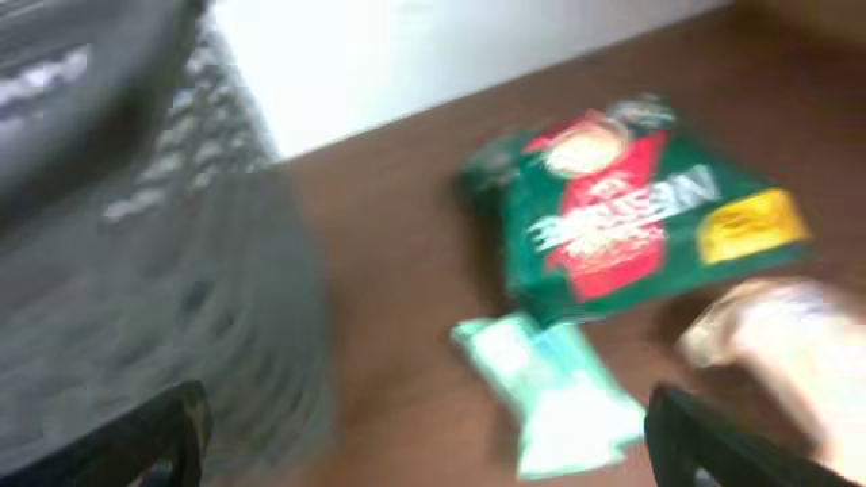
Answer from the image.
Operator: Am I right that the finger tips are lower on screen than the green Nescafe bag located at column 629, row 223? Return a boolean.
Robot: True.
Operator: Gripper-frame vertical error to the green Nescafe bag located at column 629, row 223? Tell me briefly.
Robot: Move the gripper 4.7 centimeters down.
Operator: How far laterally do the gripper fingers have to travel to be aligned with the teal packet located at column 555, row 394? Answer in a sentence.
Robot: Measured left/right from the fingertips, the teal packet located at column 555, row 394 sits 7.4 centimeters right.
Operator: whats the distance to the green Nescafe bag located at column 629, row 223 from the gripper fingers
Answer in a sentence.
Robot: The green Nescafe bag located at column 629, row 223 is located 26.4 centimeters from the end effector's fingertips.
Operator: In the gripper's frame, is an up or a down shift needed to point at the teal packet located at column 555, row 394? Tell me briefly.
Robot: You'd move down.
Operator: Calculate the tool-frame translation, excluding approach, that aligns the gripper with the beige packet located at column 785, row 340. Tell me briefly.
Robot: Shift 19.0 centimeters right and 7.4 centimeters down.
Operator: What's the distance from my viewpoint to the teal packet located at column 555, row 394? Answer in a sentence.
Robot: From the lens, the teal packet located at column 555, row 394 is about 26.0 centimeters away.
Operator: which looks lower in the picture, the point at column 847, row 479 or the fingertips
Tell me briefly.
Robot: In the picture, the point at column 847, row 479 appears lower than the fingertips.
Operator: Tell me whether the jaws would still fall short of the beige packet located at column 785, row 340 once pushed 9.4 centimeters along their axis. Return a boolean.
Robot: true
